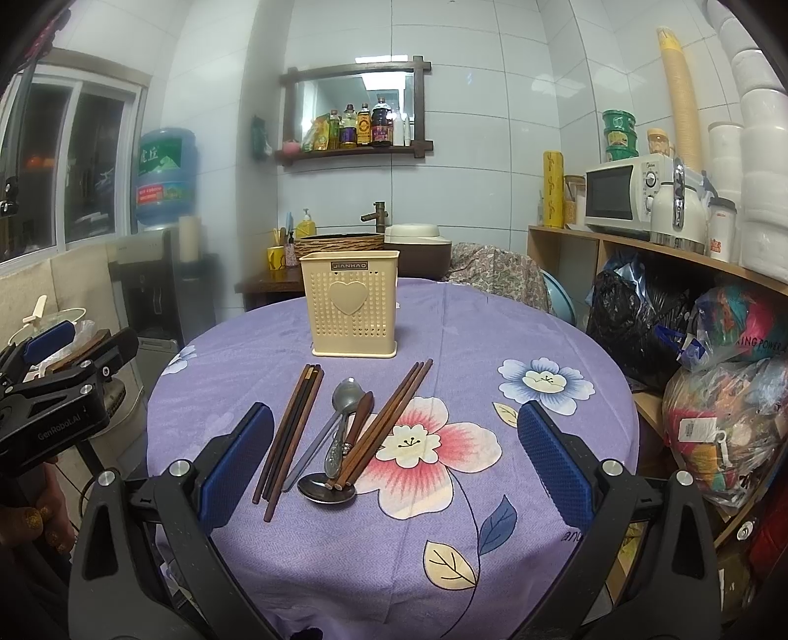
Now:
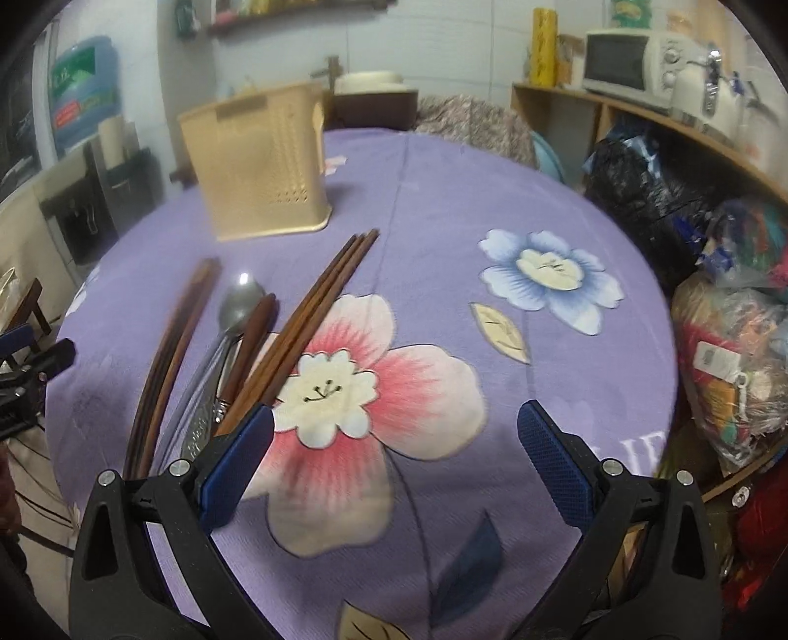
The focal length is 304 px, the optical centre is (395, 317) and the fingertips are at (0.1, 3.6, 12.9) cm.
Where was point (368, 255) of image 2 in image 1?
[428, 375]
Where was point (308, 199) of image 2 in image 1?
[385, 335]
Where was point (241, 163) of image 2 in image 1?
[343, 303]
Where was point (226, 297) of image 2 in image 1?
[338, 390]
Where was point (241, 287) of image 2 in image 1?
[349, 386]
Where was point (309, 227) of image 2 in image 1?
[383, 355]
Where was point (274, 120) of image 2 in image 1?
[371, 277]
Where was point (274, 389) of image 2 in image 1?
[379, 441]
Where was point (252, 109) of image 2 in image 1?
[357, 266]
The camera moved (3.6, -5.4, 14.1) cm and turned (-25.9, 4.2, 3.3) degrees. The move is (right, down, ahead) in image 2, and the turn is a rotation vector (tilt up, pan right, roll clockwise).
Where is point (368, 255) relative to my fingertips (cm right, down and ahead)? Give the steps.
Match in image 1: (428, 375)
Lens distortion: small
Corrected for the turn = (428, 375) rotated by (25.9, -4.2, -3.3) degrees = (405, 234)
Shift in x = 405 - 368 = 37 px
Pixels from centre = 405 - 395 = 10 px
Depth = (focal length · move right - pixels from centre · move ahead) / shift = (304 · 3.6 - 10 · 14.1) / 37 = (1094.4 - 141) / 37 = 953.4 / 37 = 25.8 cm
Right of the camera = (x - centre x) · depth / focal length = (368 - 395) · 25.8 / 304 = -2.3 cm
Down from the camera = (y - centre y) · depth / focal length = (255 - 317) · 25.8 / 304 = -5.3 cm
From the fingertips = (right, down, depth) - fingertips = (-2.3, -5.3, 25.8) - (0.1, 3.6, 12.9) = (-2.4, -8.9, 12.9) cm
Is that point where the fingertips would close? no
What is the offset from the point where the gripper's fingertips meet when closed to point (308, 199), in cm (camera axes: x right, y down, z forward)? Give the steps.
Match in image 1: (385, 335)
Lens distortion: too large to triangulate
Depth ≈ 27.3 cm
Right of the camera ≈ -8.5 cm
Down from the camera ≈ -11.6 cm
From the fingertips = (right, down, depth) - fingertips = (-8.5, -11.6, 27.3) - (0.1, 3.6, 12.9) = (-8.6, -15.2, 14.4) cm
Is that point where the fingertips would close? no
